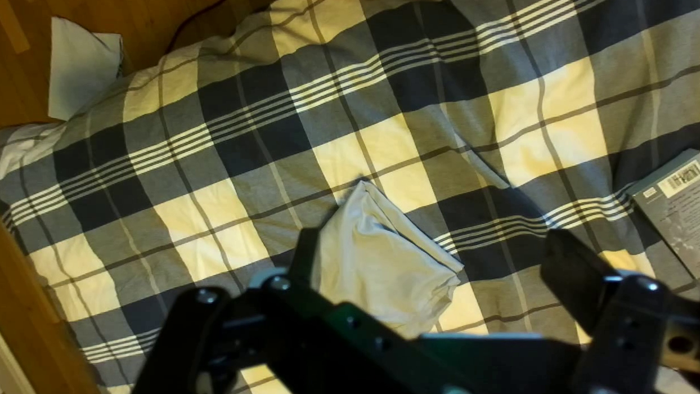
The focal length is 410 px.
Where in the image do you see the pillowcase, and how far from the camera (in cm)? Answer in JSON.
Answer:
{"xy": [388, 267], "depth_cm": 69.6}

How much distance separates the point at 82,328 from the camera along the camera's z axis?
2.720 ft

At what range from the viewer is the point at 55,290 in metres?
0.819

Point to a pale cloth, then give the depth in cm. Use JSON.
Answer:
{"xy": [83, 69], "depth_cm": 130.2}

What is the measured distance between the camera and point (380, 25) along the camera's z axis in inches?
24.57

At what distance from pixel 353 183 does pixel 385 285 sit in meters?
0.184

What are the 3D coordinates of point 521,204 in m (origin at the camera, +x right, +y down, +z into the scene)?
(0.271, 0.011, 0.652)

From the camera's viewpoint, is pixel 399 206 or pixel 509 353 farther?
pixel 399 206

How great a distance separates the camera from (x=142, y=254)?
0.771 m

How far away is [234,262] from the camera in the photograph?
752 mm

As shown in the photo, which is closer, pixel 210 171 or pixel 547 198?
pixel 547 198

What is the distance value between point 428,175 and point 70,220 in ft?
2.172

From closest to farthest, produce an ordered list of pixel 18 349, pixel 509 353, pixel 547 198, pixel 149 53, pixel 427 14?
pixel 509 353
pixel 427 14
pixel 547 198
pixel 18 349
pixel 149 53

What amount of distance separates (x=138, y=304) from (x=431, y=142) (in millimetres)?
628

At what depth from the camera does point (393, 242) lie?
26.85 inches

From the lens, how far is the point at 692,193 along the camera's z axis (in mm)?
607

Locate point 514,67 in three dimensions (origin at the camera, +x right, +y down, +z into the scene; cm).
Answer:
(23.7, -18.8, 59.9)

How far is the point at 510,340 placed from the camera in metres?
0.095

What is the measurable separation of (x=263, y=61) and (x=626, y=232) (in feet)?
2.090
